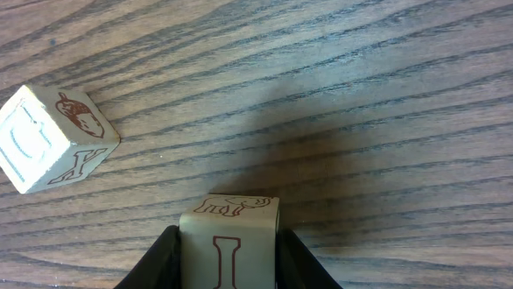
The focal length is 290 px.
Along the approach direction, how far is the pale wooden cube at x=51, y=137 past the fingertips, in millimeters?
19
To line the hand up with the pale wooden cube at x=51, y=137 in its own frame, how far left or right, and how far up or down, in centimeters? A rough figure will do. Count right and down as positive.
[-7, -3]
